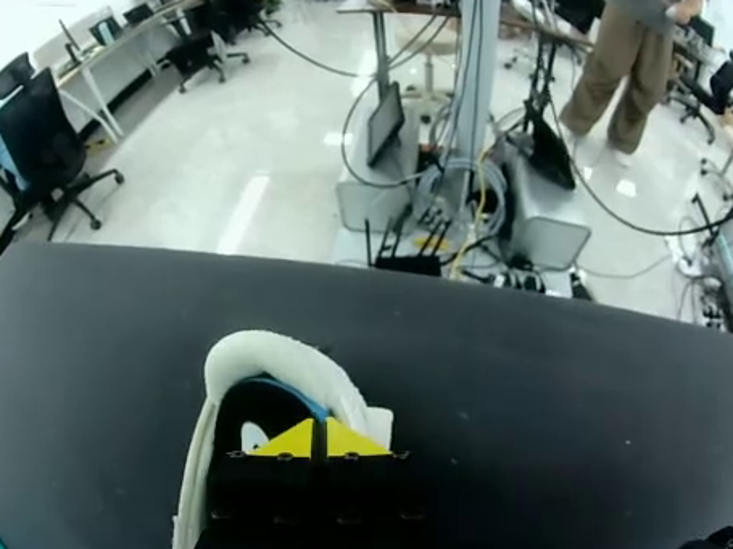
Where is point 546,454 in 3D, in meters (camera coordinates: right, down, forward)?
(0.123, 0.115, 0.179)

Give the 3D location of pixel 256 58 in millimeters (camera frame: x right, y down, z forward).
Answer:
(-887, -1916, 2437)

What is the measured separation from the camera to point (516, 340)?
226 mm

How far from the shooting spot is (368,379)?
218 millimetres

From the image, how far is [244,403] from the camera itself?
0.386 feet

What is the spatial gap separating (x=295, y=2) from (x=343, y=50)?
239.8 centimetres

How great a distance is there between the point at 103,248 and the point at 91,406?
192 mm

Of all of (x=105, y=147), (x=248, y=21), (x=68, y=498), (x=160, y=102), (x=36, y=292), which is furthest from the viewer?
(x=248, y=21)

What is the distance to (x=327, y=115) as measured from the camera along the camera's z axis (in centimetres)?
175.5

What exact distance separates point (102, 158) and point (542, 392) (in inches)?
110.70

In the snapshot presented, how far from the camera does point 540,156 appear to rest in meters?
0.95

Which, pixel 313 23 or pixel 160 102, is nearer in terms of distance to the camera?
pixel 160 102

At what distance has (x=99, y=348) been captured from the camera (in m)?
0.24

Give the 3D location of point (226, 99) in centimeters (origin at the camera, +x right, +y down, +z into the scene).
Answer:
(-94.7, -126.5, 203.1)

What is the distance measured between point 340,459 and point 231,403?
0.06m

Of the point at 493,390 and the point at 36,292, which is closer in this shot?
the point at 493,390

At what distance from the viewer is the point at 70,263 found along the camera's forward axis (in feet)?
1.00

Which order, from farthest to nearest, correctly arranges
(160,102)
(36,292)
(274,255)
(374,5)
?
(160,102) > (274,255) > (374,5) > (36,292)

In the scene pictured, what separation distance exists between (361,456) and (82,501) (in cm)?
27.5

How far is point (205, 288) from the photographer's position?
0.27 metres

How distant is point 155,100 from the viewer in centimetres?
228.0

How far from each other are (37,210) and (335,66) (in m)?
2.47

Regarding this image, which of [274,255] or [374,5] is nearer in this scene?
[374,5]
